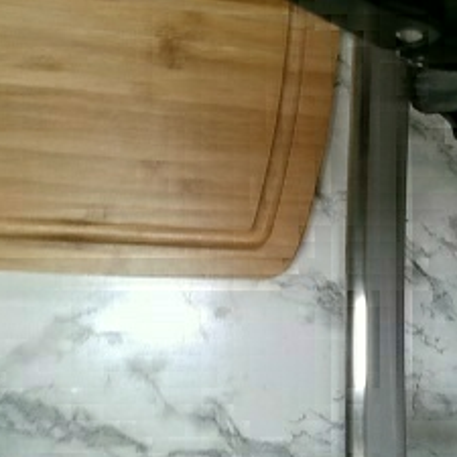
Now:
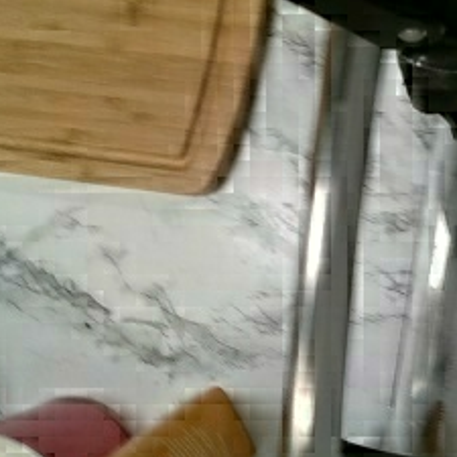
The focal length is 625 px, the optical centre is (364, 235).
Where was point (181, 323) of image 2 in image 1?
[248, 446]
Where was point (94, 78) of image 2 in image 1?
[121, 136]
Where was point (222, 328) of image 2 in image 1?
[301, 443]
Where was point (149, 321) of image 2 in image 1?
[203, 451]
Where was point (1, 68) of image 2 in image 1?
out of view
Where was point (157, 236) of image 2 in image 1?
[207, 336]
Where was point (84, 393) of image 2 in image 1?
out of view
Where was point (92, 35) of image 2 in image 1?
[115, 80]
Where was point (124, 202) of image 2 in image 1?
[158, 296]
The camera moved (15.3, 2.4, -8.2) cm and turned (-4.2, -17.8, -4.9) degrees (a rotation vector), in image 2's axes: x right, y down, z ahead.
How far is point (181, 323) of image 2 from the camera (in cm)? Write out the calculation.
Match in image 1: (248, 446)
Lens distortion: small
Without the rotation = (248, 446) rotated by (4.2, 17.8, 4.9) degrees = (429, 391)
Disparity in x = 429 − 181 = 248 px
Pixels from centre = 429 − 364 = 65 px
Depth = (focal length × move right − pixels from centre × move ahead) / disparity = (625 × 15.3 − 65 × (-8.2)) / 248 = (9562.5 − (-533)) / 248 = 10095.5 / 248 = 40.7 cm
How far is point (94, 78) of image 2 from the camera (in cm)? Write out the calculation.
Match in image 1: (121, 136)
Lens distortion: small
Without the rotation = (121, 136) rotated by (4.2, 17.8, 4.9) degrees = (335, 85)
Disparity in x = 335 − 94 = 241 px
Pixels from centre = 335 − 364 = -29 px
Depth = (focal length × move right − pixels from centre × move ahead) / disparity = (625 × 15.3 − (-29) × (-8.2)) / 241 = (9562.5 − 237.8) / 241 = 9324.7 / 241 = 38.7 cm
